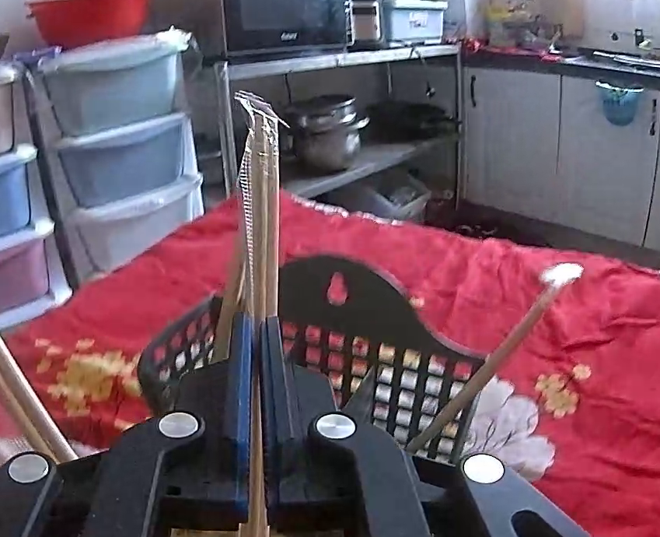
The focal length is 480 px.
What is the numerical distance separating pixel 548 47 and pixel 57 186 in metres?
1.93

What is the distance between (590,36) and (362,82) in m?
1.15

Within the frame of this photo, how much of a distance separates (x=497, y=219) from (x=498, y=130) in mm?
383

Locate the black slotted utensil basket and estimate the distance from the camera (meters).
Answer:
[382,332], 0.257 meters

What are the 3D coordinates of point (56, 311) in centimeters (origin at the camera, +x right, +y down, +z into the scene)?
(-30.7, 5.6, 47.9)

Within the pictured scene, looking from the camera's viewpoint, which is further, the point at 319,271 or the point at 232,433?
the point at 319,271

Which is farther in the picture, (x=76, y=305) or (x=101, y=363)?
(x=76, y=305)

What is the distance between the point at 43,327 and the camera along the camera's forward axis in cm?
44.6

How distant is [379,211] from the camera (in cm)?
157.0

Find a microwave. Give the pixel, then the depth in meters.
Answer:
[281,1], 1.042 meters

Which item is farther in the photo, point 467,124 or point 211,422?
point 467,124

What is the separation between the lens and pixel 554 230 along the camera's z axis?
182.0 centimetres

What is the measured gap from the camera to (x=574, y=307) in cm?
45.3

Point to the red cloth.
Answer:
[647, 401]

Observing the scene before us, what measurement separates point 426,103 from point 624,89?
840mm

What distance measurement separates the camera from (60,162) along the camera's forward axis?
0.85 metres

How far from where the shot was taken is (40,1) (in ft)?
2.47

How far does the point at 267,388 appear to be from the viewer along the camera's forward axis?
95 mm

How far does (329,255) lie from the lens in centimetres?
25.4

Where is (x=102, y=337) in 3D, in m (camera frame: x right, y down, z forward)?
(-0.226, 0.074, 0.439)
